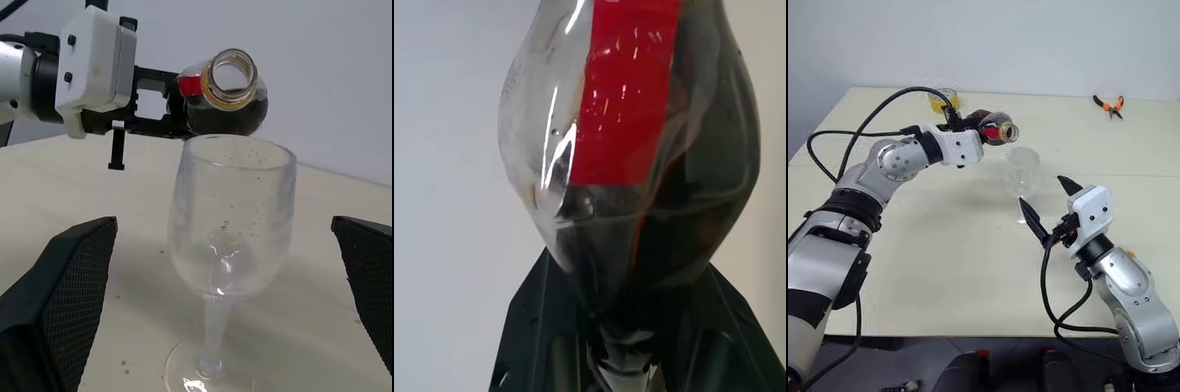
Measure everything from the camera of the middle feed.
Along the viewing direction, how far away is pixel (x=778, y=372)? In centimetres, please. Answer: Somewhere near 5.9 cm.
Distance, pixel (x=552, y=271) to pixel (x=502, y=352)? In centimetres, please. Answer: Close to 1.9 cm.
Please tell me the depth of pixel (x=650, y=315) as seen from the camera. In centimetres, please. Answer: Estimated at 6.7 cm.
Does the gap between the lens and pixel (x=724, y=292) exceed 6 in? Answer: Nope
